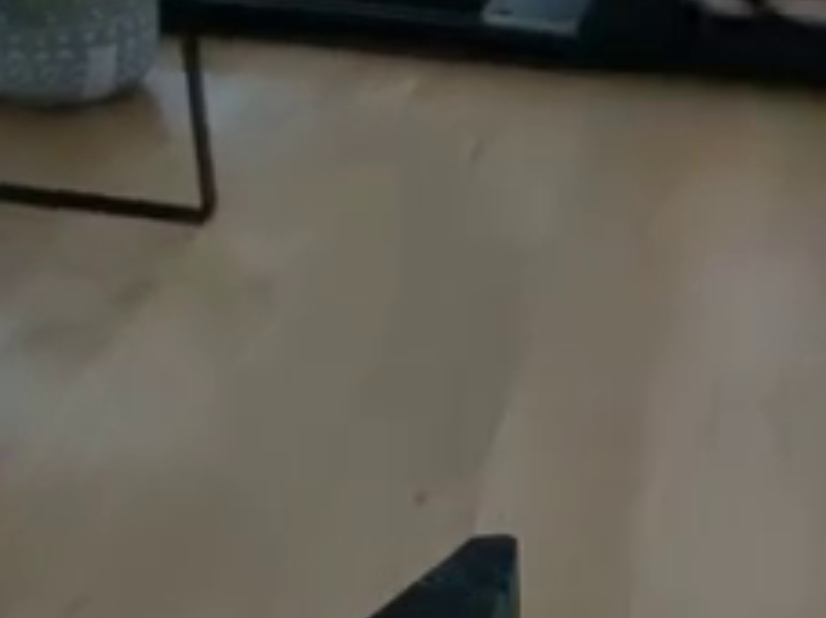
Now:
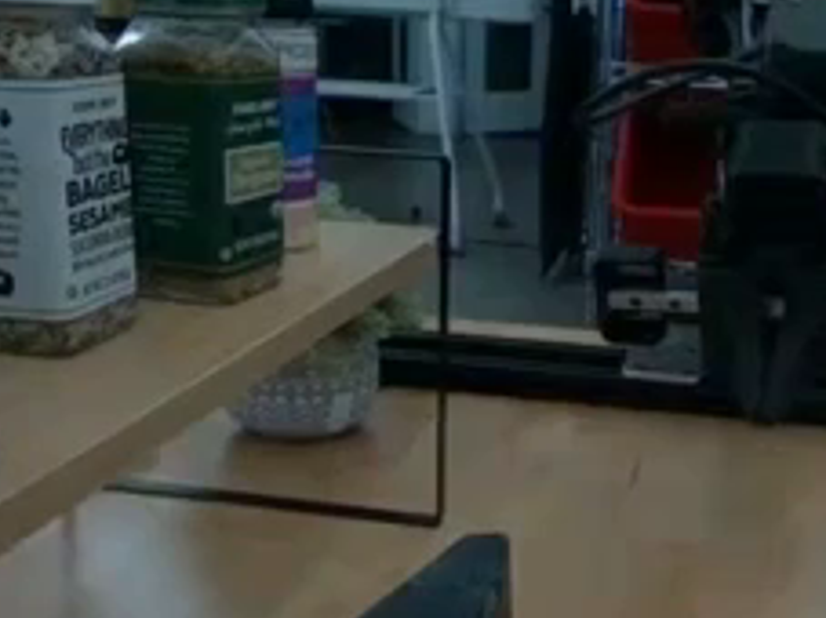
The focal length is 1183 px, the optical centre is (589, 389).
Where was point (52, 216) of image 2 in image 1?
out of view
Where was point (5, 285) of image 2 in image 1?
out of view
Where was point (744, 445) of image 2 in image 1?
[628, 110]
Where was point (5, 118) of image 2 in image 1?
out of view
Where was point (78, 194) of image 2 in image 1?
out of view
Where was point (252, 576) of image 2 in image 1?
out of view
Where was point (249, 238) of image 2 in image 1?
out of view
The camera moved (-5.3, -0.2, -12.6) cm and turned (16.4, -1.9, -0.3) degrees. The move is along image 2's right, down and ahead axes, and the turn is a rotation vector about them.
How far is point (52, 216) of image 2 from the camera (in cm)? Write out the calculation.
Match in image 1: out of view, so can't triangulate
Depth ~ 30.9 cm
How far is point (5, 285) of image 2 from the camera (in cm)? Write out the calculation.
Match in image 1: out of view, so can't triangulate
Depth ~ 31.4 cm
